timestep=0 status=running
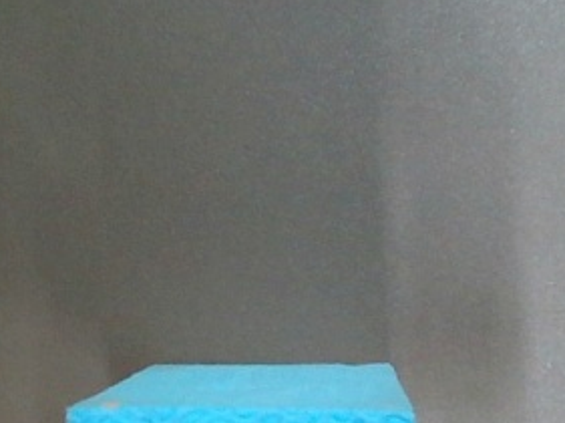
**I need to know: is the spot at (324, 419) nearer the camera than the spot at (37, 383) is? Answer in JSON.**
{"result": true}

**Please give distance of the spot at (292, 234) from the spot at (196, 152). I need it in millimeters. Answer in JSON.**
{"result_mm": 32}

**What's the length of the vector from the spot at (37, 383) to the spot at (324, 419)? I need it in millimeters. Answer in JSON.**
{"result_mm": 99}

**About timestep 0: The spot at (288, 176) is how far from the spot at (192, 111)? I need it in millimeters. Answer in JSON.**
{"result_mm": 29}

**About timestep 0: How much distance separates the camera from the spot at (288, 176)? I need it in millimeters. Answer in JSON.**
{"result_mm": 191}

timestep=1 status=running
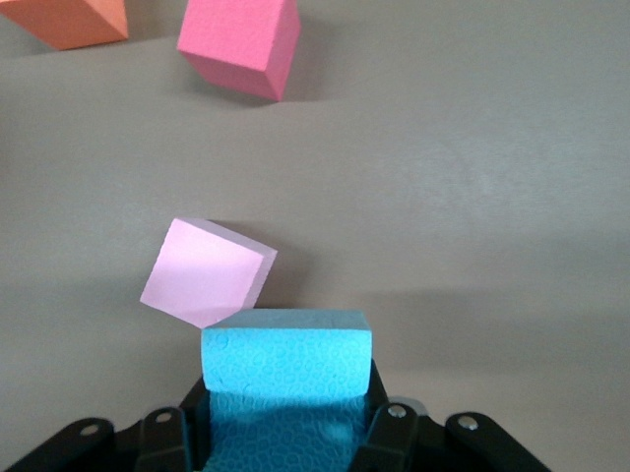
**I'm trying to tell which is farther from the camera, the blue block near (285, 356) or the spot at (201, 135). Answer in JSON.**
{"result": "spot at (201, 135)"}

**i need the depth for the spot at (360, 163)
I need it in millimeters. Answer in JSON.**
{"result_mm": 291}

